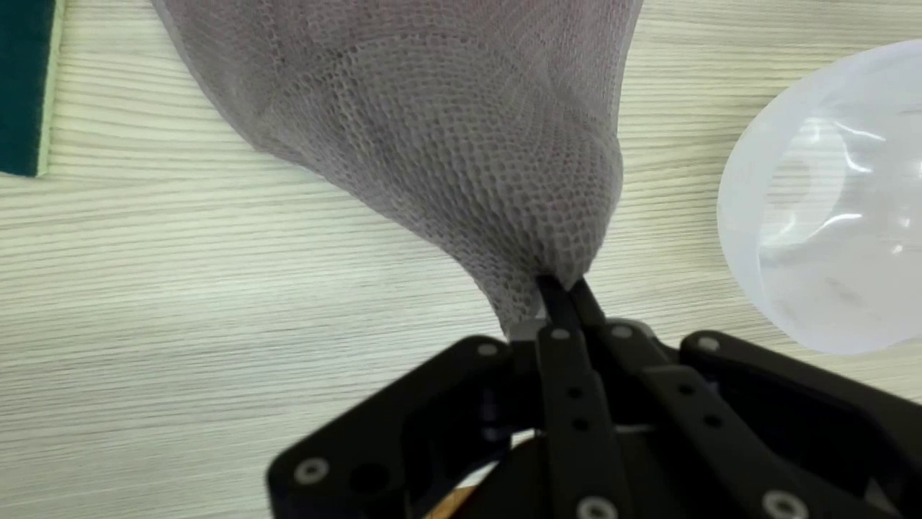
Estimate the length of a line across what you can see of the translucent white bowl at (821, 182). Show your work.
Real size ≈ 18.2 cm
Opposite edges: (819, 70), (819, 350)
Size in the image = 350 - 70 = 280 px
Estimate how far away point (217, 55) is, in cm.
27.5
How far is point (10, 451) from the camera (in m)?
0.347
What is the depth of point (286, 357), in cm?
36.6
